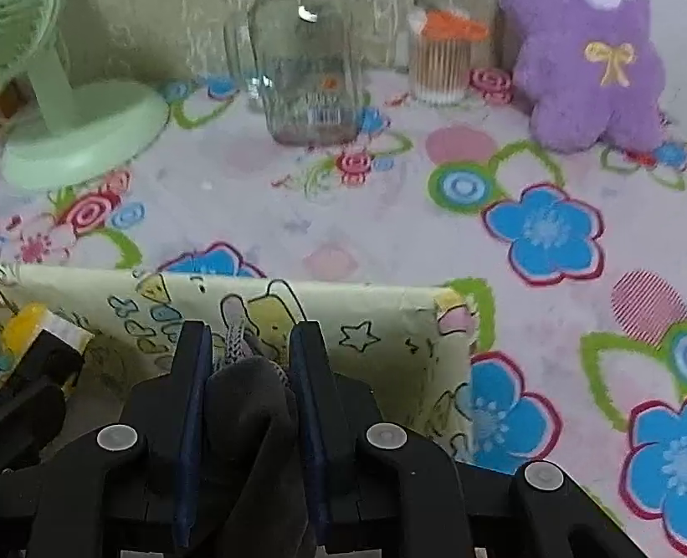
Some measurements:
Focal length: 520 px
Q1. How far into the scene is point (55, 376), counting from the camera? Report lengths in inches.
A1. roughly 5.6 in

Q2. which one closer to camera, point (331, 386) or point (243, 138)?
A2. point (331, 386)

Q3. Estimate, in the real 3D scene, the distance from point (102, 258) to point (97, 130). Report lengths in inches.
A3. roughly 5.9 in

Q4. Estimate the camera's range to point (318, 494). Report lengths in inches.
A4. roughly 3.0 in

